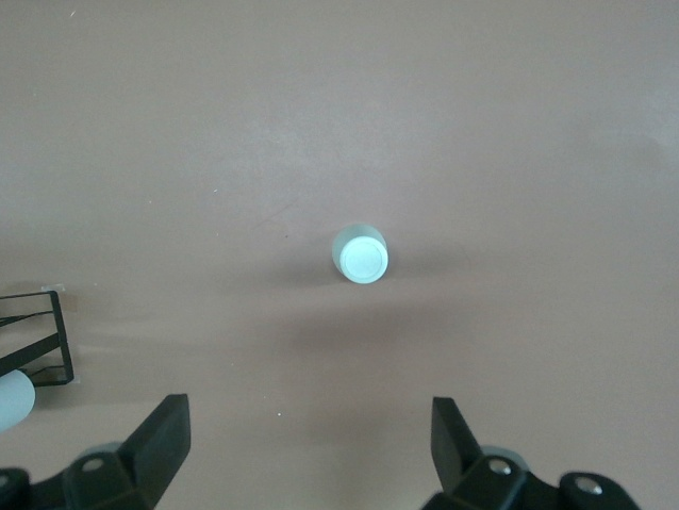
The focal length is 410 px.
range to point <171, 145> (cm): 53.7
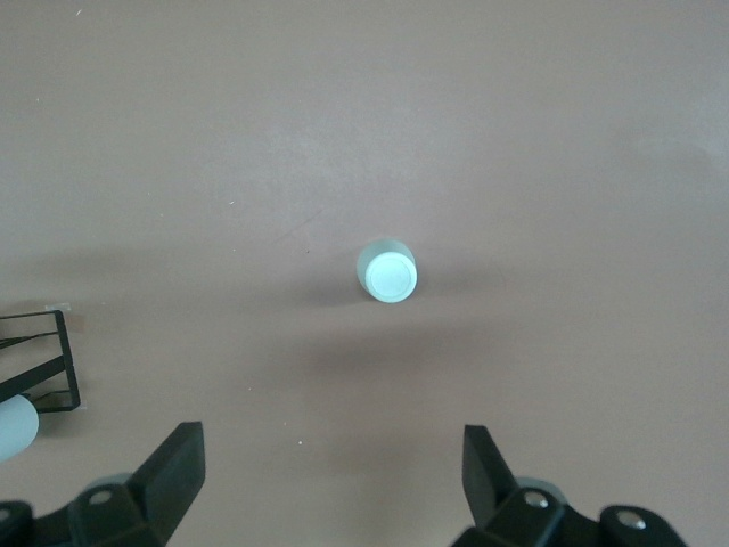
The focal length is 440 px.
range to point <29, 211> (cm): 53.7
